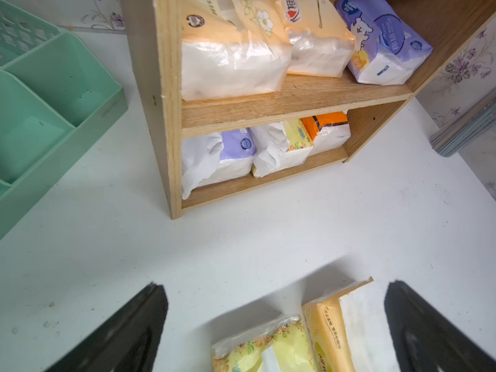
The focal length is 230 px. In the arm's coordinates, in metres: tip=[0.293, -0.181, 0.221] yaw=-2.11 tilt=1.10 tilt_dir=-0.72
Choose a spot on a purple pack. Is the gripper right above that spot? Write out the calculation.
Purple pack: at (393, 50)
Going straight down, the gripper lands at: (213, 317)
Error right in the picture ≈ 0.133 m
Error up in the picture ≈ 0.225 m
Picture right, in the arm's axes = (cos(yaw), sin(yaw)) = (cos(-2.11), sin(-2.11)) = (-0.513, -0.858)
Picture up, in the arm's axes = (-sin(yaw), cos(yaw)) = (0.858, -0.513)
Move = error right · picture right + error up · picture up = 0.133 · (-0.513, -0.858) + 0.225 · (0.858, -0.513) = (0.125, -0.230) m
Goal = tip + move = (0.293, -0.181) + (0.125, -0.230) = (0.418, -0.411) m
Length of the move = √(0.125² + (-0.230)²) = 0.262 m
Lined up (within 0.02 m)? 0.262 ≥ 0.02, so no
